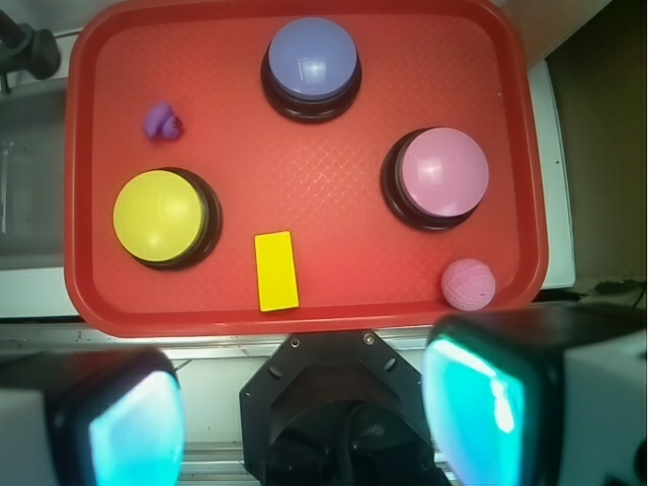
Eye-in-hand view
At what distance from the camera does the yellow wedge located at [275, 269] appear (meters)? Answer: 0.262 meters
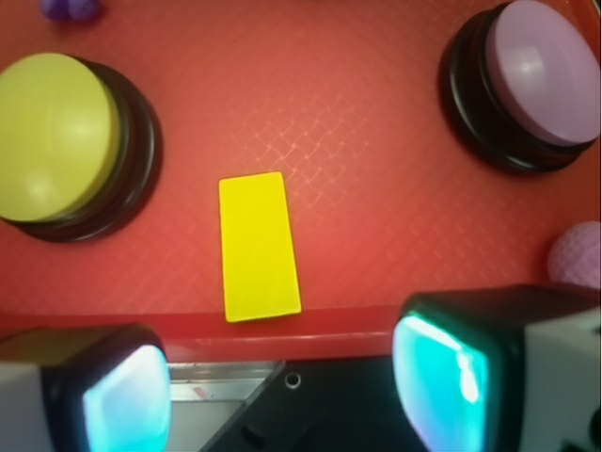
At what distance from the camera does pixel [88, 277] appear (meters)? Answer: 0.140 meters
